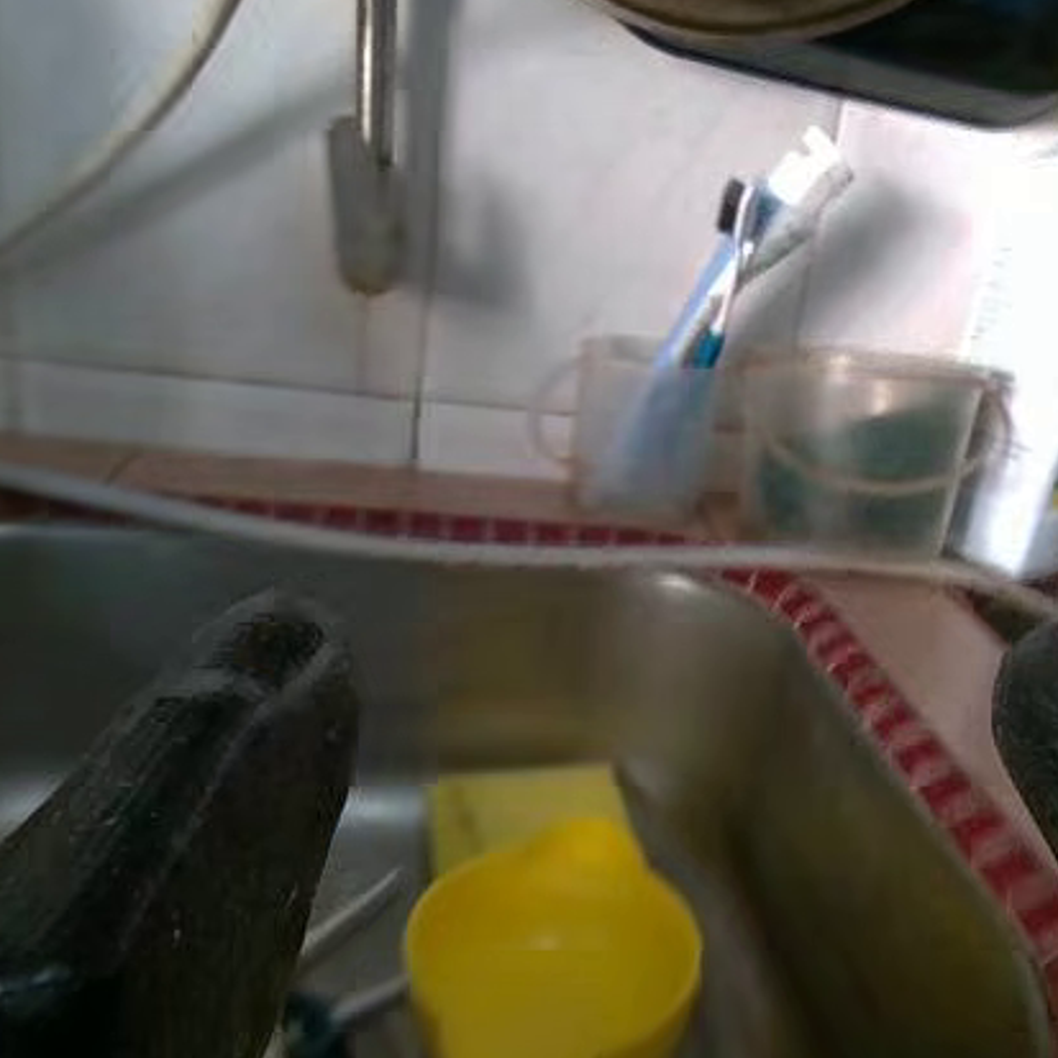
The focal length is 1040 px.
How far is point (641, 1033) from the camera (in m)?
0.344
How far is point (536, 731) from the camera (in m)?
0.503
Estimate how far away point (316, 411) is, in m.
0.514
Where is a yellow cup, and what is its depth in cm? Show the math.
Location: (554, 990)
Edge pixels: (424, 1035), (694, 925)
Size in pixels = √((694 - 424)² + (1035 - 925)²) = 292 px
True size ≈ 10.4 cm
Distance = focal length × true size / size in pixels = 1040 × 10.4 / 292 = 37.0 cm
